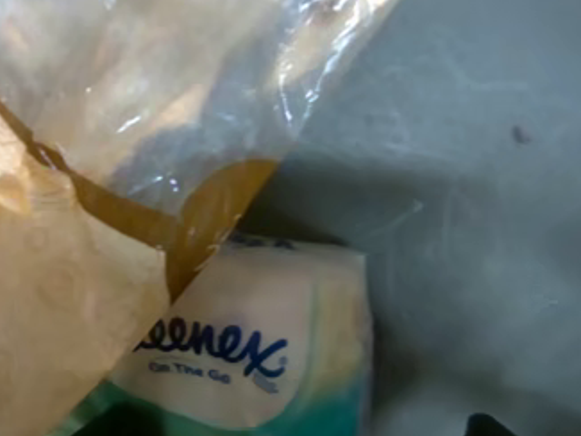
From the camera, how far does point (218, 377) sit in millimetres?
86

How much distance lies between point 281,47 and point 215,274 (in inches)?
1.66

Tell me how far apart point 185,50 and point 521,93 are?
0.06 meters

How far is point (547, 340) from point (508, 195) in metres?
0.03

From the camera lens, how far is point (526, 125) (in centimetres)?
10.3

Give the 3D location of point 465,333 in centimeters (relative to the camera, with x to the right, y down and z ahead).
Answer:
(3.4, 2.2, 11.0)

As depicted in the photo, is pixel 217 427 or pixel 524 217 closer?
pixel 217 427

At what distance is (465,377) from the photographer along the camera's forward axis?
11.2cm

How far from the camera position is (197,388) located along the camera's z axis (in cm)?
8.6

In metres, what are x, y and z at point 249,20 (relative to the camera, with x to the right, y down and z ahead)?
(-0.007, -0.035, 0.103)

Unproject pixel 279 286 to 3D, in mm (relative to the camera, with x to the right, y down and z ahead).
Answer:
(-2, 11, 91)

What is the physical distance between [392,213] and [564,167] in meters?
0.03

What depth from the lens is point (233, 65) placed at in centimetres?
10.5

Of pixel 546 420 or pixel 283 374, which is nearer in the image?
pixel 283 374

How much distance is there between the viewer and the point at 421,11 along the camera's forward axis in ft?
0.33

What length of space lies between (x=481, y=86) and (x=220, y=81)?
0.151 feet

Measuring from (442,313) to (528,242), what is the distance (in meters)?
0.02

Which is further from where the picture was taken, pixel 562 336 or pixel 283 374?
pixel 562 336

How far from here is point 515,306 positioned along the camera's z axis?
10.9 centimetres

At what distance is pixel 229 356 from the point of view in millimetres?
87

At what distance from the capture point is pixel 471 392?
0.368 ft
